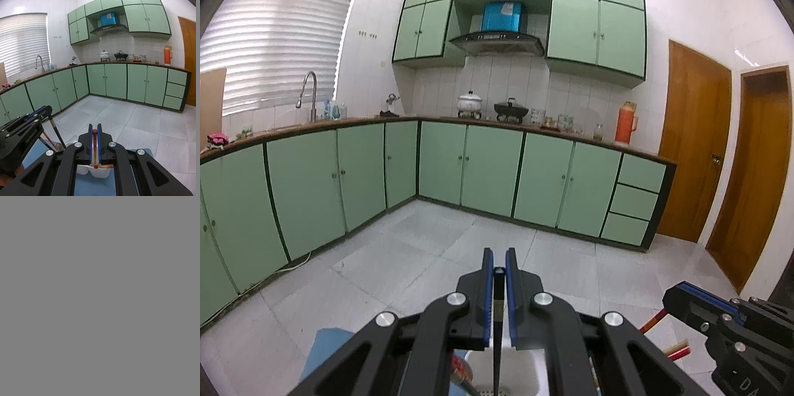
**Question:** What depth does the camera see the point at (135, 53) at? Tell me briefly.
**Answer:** It's roughly 180 cm from the lens.

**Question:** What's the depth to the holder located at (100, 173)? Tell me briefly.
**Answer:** Its depth is about 21 cm.

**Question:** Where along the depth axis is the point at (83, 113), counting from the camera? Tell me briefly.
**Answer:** 156 cm or so.

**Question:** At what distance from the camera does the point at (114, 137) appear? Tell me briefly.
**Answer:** Roughly 102 cm from the viewpoint.

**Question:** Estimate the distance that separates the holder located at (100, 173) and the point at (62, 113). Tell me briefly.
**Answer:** They're about 155 cm apart.

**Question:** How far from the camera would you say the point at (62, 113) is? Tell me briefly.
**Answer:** I'd estimate 161 cm.

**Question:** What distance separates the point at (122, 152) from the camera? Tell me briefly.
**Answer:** Estimated at 6 cm.

